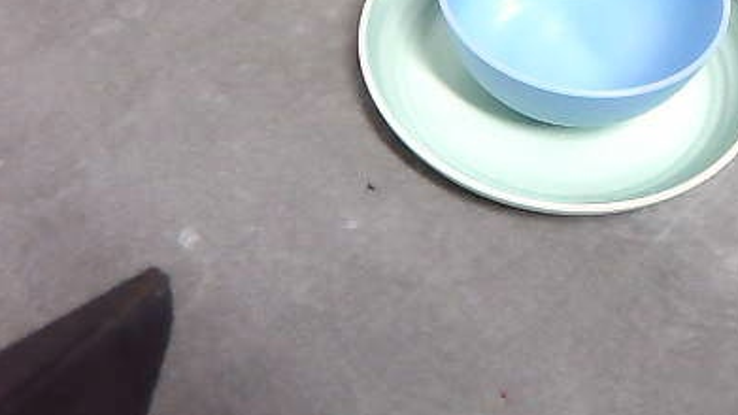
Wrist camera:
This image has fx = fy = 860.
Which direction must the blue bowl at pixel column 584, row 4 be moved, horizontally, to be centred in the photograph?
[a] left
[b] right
a
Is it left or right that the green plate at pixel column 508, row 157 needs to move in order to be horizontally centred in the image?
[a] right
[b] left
b
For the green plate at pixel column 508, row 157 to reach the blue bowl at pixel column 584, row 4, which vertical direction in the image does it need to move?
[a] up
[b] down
a
